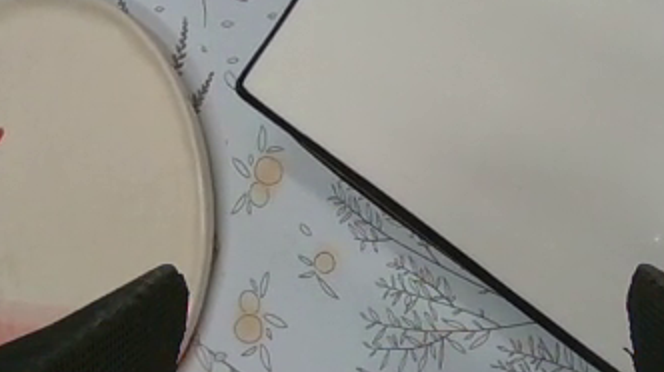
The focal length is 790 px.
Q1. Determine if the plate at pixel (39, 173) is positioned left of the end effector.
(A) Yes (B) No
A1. A

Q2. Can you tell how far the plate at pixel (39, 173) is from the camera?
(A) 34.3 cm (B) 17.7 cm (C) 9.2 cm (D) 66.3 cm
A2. A

